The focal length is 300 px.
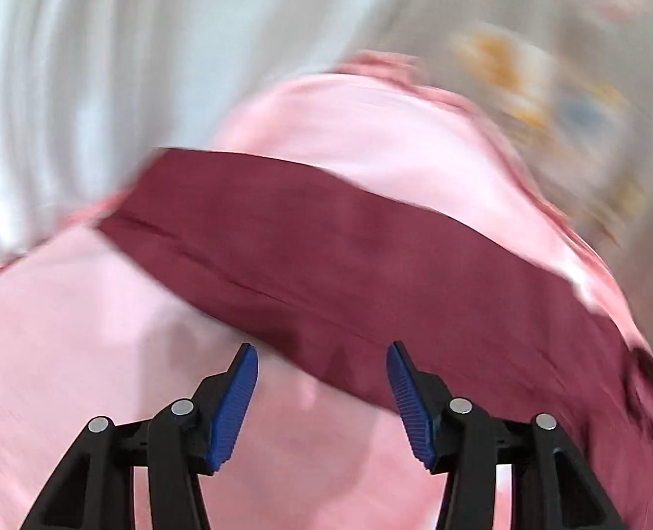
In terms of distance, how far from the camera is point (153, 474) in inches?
1.84

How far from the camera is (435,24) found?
30.9 cm

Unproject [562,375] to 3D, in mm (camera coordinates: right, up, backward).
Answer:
(203, -93, -189)

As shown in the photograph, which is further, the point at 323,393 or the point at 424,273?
the point at 424,273

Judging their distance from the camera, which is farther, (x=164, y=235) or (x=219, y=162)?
(x=219, y=162)

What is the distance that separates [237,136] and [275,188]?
0.094m

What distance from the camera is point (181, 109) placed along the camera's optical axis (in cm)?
22.1

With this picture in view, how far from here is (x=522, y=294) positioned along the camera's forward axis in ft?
0.722

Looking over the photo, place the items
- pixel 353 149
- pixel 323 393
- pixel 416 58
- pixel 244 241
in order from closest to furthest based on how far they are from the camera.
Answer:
pixel 323 393
pixel 244 241
pixel 353 149
pixel 416 58

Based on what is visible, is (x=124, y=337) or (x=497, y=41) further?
(x=497, y=41)

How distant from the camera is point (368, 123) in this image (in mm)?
264

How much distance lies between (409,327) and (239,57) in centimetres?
27.6

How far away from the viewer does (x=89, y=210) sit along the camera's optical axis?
181 mm

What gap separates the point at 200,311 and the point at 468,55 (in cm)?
46.1

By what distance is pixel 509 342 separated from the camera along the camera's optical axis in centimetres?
19.9

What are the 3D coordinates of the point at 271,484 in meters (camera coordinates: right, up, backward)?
(-0.026, -0.106, -0.117)

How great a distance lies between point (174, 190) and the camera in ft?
0.608

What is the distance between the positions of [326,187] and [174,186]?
10.9 cm

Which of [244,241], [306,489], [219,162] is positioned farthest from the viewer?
[219,162]

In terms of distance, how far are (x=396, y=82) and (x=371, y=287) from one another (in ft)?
1.118

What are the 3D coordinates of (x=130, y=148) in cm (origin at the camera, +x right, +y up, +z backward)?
(-16.5, 9.9, -20.4)

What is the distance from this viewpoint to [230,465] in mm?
117

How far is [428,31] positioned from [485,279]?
1.185 ft
